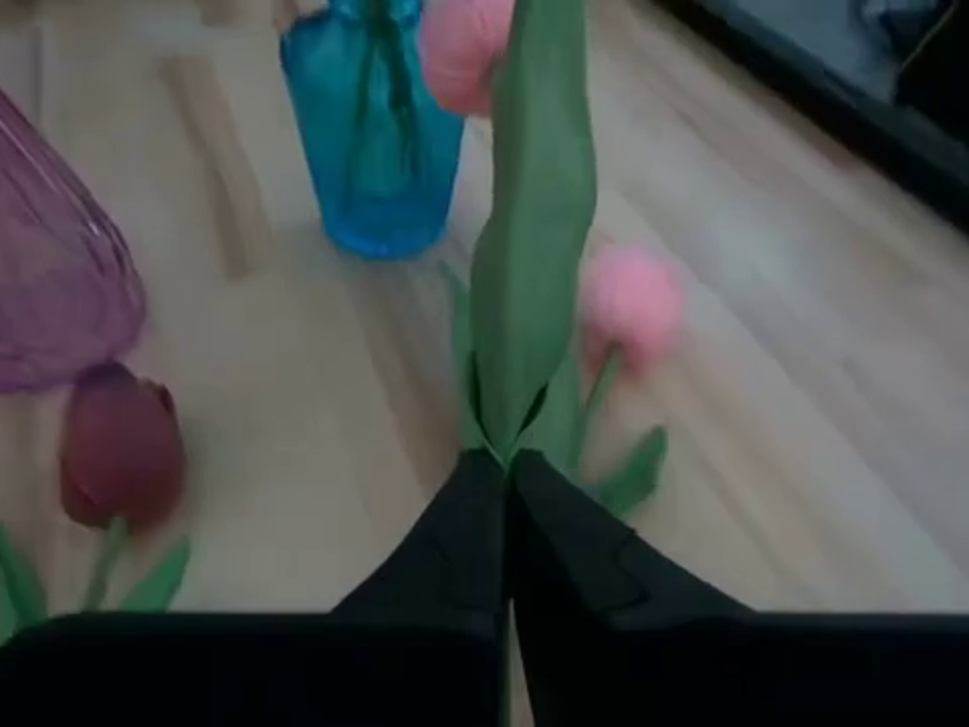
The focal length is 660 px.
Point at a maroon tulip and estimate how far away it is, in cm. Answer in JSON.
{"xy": [124, 447], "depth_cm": 17.9}
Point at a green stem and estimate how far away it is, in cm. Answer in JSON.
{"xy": [116, 536], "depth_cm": 18.5}
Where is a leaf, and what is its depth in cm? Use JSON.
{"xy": [150, 596], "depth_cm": 17.5}
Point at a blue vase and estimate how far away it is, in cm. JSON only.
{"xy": [380, 134], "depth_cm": 21.9}
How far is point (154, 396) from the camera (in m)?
0.189
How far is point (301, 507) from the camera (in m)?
0.197
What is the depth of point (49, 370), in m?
0.216
